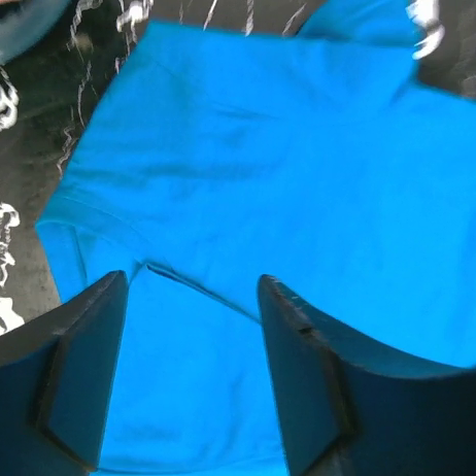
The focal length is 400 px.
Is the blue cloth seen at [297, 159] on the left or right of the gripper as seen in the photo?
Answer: right
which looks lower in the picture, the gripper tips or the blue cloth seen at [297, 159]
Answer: the gripper tips
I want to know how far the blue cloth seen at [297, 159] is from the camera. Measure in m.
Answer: 0.280
